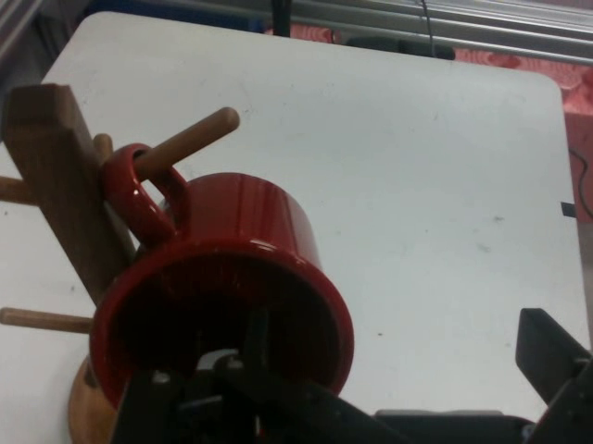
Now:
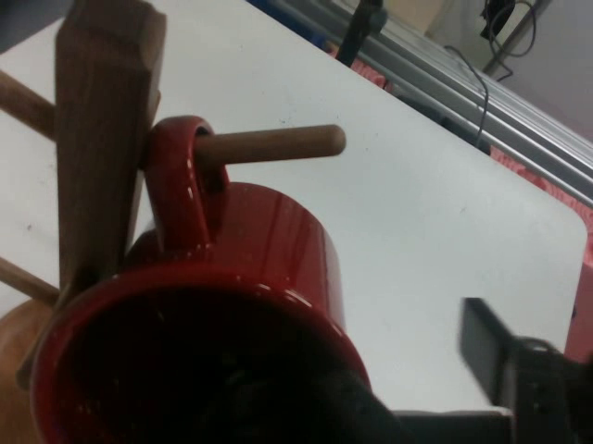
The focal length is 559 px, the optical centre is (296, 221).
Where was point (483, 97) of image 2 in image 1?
[421, 7]
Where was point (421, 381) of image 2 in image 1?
[451, 279]
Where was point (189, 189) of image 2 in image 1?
[144, 199]
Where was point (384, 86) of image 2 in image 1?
[332, 37]
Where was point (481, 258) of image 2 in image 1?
[468, 153]
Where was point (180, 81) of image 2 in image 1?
[145, 116]
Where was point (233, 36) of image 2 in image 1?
[175, 56]
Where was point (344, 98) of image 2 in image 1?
[292, 66]
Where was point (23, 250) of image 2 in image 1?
[77, 308]
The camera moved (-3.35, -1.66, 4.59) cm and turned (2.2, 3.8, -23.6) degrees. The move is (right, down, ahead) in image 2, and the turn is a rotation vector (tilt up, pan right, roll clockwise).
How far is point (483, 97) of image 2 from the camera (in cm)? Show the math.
Same point in image 1: (421, 7)
Lens distortion: small
With the camera's turn undone = (421, 7) rotated by (-2.2, -3.8, 23.6) degrees = (451, 92)
Shift in x = 451 - 483 = -32 px
Pixels from centre = 451 - 296 = 155 px
Depth = (focal length * move right - pixels from centre * move ahead) / shift = (559 * (-3.35) - 155 * 4.59) / (-32) = (-1872.65 - 711.45) / (-32) = -2584.1 / (-32) = 80.8 cm
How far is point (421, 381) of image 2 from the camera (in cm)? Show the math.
Same point in image 1: (451, 279)
Lens distortion: small
With the camera's turn undone = (451, 279) rotated by (-2.2, -3.8, 23.6) degrees = (374, 349)
Shift in x = 374 - 421 = -47 px
Pixels from centre = 374 - 296 = 78 px
Depth = (focal length * move right - pixels from centre * move ahead) / shift = (559 * (-3.35) - 78 * 4.59) / (-47) = (-1872.65 - 358.02) / (-47) = -2230.67 / (-47) = 47.5 cm
